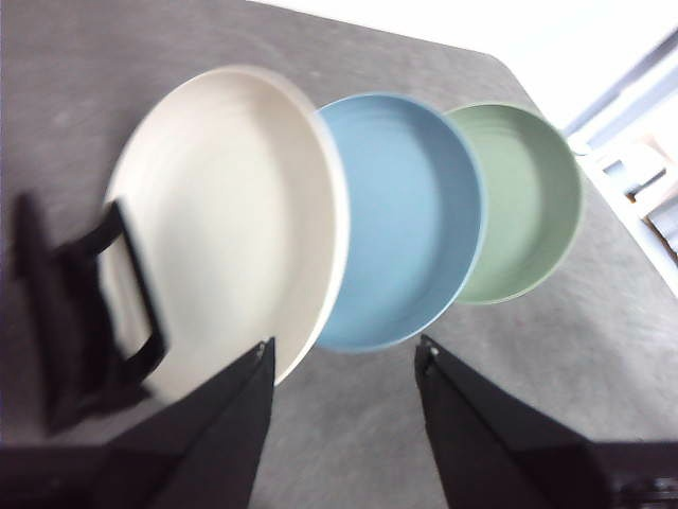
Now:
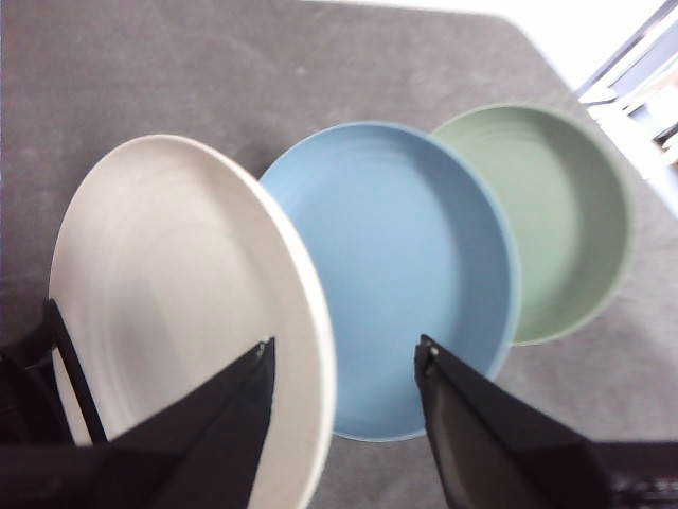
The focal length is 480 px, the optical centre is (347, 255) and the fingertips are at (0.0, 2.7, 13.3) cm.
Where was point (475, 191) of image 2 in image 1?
[464, 158]
